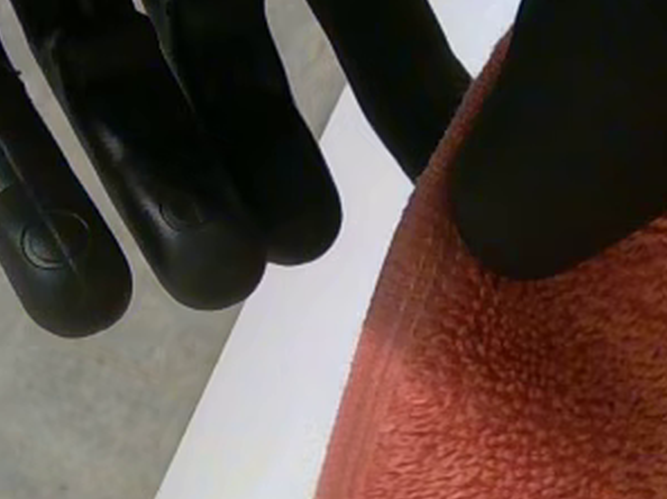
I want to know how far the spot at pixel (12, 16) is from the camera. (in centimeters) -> 49.8 centimeters
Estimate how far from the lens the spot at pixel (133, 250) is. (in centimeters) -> 53.2 centimeters
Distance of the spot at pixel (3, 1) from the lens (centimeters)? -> 49.6 centimeters
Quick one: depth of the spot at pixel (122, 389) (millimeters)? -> 543 millimeters
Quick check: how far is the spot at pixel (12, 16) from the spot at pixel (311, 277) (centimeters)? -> 22.7 centimeters
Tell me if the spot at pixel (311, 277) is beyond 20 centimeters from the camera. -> Yes
